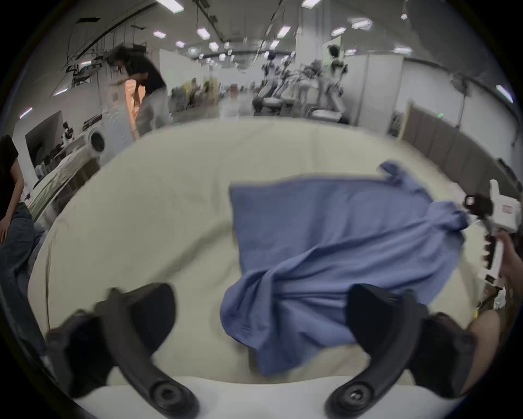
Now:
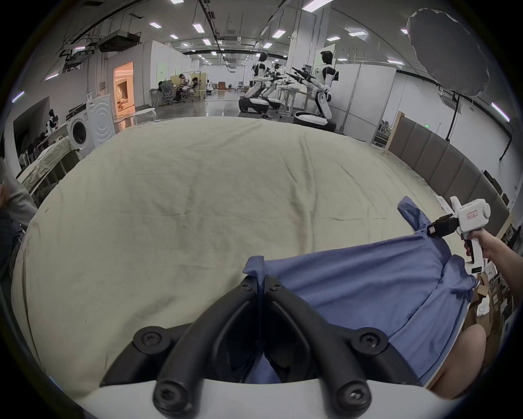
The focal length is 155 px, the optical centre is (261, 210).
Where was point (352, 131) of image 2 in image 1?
[367, 123]
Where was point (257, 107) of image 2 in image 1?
[271, 105]
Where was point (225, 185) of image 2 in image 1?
[243, 177]
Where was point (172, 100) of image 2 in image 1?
[186, 105]
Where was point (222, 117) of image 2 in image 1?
[235, 119]
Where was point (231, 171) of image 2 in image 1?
[248, 165]
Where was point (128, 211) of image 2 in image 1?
[161, 201]
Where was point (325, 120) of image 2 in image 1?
[339, 114]
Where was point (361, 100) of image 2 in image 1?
[373, 91]
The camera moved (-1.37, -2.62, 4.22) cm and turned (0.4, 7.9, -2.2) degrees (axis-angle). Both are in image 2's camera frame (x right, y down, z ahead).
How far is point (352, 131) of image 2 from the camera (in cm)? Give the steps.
Match in image 1: (367, 123)
Lens distortion: too large to triangulate
Depth by eye ≈ 264.9 cm
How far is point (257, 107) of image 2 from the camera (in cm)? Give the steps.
Match in image 1: (271, 105)
Lens distortion: too large to triangulate
Depth by eye ≈ 310.1 cm
